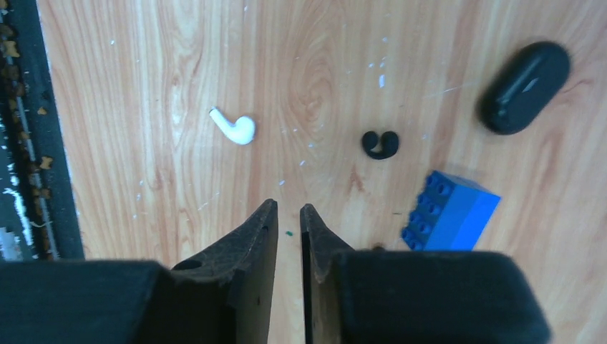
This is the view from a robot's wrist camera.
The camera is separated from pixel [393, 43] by 20.4 cm.
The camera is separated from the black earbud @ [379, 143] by 22.5 cm.
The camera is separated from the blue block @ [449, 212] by 21.6 cm.
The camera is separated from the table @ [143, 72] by 19.3 cm.
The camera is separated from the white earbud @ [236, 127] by 21.0 cm.
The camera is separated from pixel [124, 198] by 21.9 cm.
